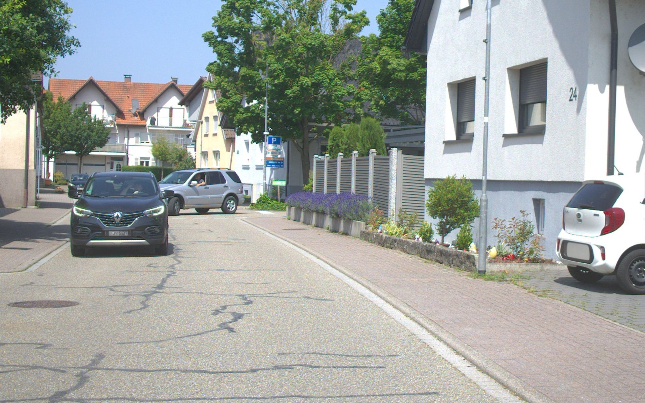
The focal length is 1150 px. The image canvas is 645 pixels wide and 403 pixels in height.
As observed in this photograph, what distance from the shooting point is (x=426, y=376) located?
8800 mm

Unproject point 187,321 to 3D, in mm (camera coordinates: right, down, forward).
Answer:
(-1360, 1264, 11800)

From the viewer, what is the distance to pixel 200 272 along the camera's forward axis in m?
17.6

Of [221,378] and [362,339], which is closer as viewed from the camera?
[221,378]

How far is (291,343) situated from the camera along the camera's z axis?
10.3m

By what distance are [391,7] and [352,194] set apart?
27083 millimetres

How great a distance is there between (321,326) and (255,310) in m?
1.43

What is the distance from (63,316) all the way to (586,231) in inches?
266

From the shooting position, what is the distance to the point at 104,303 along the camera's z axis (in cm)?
1317

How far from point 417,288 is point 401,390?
668cm

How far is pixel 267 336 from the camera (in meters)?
10.7

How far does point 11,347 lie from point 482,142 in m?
13.9

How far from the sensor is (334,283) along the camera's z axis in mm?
15828

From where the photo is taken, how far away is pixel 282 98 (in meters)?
53.0

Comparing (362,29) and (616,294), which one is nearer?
(616,294)

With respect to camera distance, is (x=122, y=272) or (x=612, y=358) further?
(x=122, y=272)

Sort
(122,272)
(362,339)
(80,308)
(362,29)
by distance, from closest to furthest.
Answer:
(362,339) < (80,308) < (122,272) < (362,29)

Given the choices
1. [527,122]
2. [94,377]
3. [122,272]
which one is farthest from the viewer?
[527,122]

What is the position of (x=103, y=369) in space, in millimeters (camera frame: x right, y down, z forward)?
(-1696, 1338, 9020)

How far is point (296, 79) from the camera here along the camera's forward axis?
5004 centimetres

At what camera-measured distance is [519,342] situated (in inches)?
406

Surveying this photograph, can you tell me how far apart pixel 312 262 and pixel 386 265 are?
1.43m

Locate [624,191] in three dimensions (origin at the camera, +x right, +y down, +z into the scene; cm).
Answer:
(377, -7, 1427)
